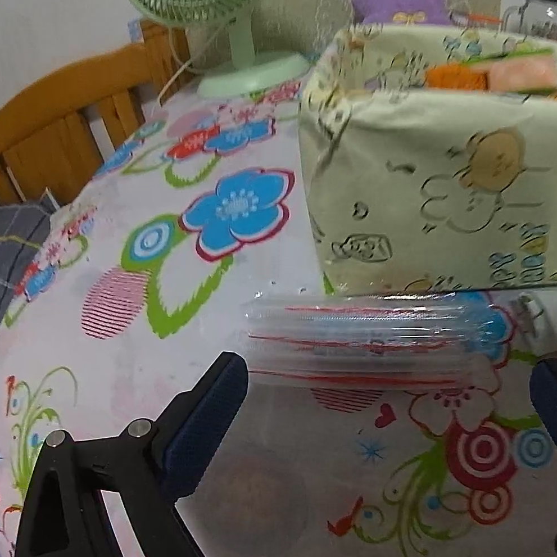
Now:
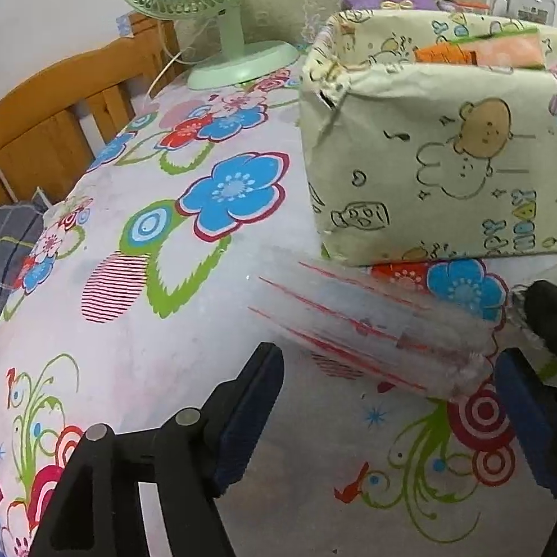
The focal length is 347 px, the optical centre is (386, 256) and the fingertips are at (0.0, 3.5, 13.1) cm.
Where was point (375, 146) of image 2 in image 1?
[378, 178]
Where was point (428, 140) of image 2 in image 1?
[435, 172]
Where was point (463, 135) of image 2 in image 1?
[472, 167]
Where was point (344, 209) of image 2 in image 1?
[345, 241]
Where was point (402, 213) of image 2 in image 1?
[405, 246]
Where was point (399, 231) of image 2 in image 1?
[403, 264]
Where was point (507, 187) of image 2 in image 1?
[517, 220]
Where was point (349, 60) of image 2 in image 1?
[356, 79]
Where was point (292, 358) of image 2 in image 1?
[290, 390]
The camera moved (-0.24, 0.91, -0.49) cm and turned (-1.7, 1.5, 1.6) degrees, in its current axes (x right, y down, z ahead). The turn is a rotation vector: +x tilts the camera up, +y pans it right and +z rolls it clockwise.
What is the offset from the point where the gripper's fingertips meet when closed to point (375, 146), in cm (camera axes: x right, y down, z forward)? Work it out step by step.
Match in image 1: (378, 178)
Lens distortion: too large to triangulate
Depth ~ 11.2 cm
Right of the camera ~ -0.4 cm
Down from the camera ~ -3.7 cm
From the fingertips = (right, down, depth) - fingertips = (-0.4, -3.7, 11.2) - (0.0, 3.5, 13.1) = (-0.4, -7.2, -1.9) cm
Would closing now pinch that exact spot? no
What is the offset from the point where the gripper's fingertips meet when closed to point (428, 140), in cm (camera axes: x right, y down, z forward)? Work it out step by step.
Match in image 1: (435, 172)
Lens distortion: too large to triangulate
Depth ~ 11.2 cm
Right of the camera ~ 1.4 cm
Down from the camera ~ -3.9 cm
From the fingertips = (right, down, depth) - fingertips = (1.4, -3.9, 11.2) - (0.0, 3.5, 13.1) = (1.4, -7.4, -1.9) cm
Would closing now pinch that exact spot? no
